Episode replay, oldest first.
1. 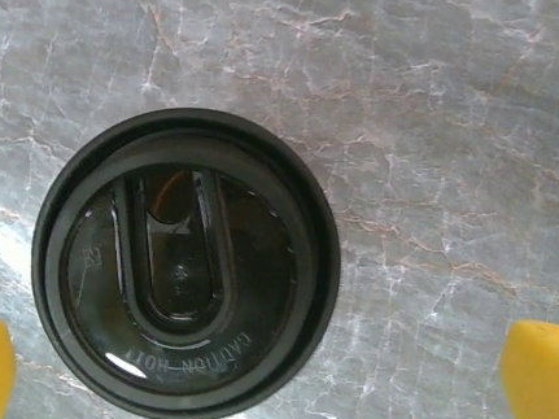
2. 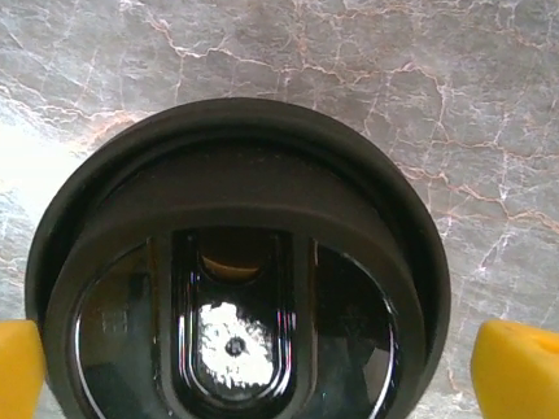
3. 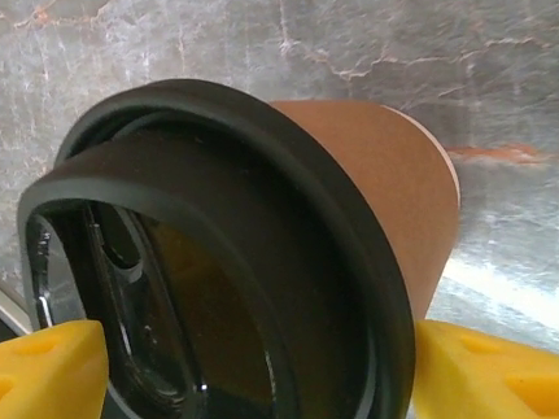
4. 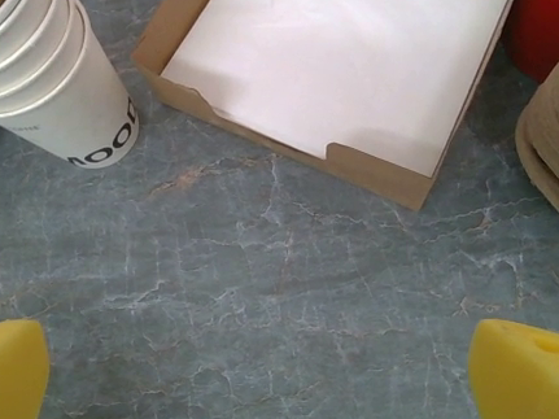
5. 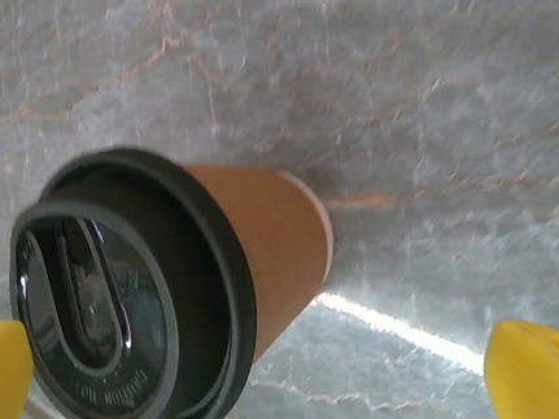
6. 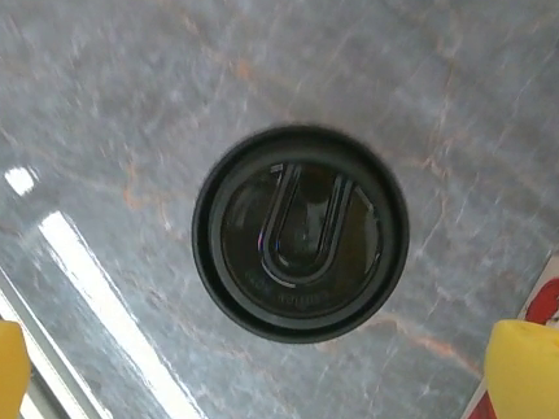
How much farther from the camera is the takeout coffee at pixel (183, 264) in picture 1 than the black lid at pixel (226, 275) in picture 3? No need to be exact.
6 cm
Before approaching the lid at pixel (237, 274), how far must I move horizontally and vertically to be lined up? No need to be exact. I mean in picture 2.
Left: 0 cm and up: 1 cm
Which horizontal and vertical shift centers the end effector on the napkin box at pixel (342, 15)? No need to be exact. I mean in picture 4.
Right: 6 cm and up: 0 cm
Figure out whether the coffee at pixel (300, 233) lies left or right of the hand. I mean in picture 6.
Right
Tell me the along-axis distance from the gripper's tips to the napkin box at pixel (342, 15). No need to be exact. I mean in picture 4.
30 cm
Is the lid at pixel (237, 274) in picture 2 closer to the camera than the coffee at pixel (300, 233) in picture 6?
Yes
